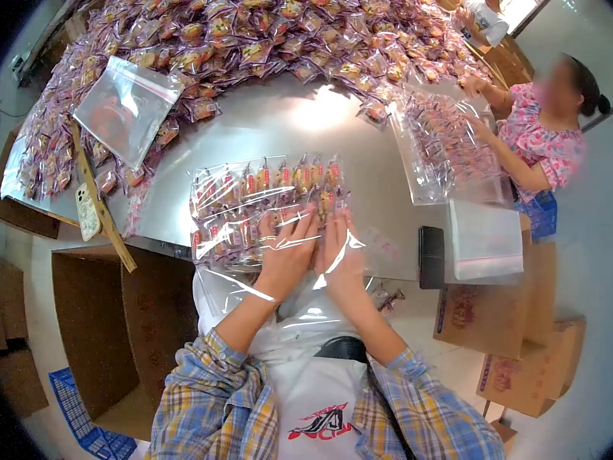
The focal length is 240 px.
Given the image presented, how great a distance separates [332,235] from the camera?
415 mm

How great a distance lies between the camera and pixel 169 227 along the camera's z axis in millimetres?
508

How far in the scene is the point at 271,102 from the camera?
641 mm

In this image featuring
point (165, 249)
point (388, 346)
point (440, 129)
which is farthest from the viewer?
point (165, 249)

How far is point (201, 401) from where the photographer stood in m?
0.238

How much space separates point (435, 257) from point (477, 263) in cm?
17.2

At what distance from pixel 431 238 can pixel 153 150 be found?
755mm

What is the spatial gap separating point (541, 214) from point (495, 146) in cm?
151.1

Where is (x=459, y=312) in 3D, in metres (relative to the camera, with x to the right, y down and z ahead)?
(0.800, 0.447, 1.004)

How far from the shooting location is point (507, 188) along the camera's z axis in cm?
66.1

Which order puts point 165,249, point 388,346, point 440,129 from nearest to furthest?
point 388,346
point 440,129
point 165,249

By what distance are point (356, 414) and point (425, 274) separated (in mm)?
397

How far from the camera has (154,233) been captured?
48.1 cm

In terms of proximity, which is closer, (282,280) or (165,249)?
(282,280)

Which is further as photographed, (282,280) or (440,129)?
(440,129)

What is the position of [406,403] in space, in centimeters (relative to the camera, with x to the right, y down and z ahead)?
(12.7, 23.3, 22.8)

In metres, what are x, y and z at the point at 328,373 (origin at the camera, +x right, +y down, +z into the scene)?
(0.035, 0.263, 0.374)

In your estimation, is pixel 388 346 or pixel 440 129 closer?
pixel 388 346

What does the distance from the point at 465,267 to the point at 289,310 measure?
1.684 ft

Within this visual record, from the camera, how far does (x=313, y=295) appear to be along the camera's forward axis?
1.916ft

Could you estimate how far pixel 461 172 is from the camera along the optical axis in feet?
1.814

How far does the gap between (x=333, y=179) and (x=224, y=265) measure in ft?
0.948

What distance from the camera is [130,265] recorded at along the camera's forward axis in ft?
1.416
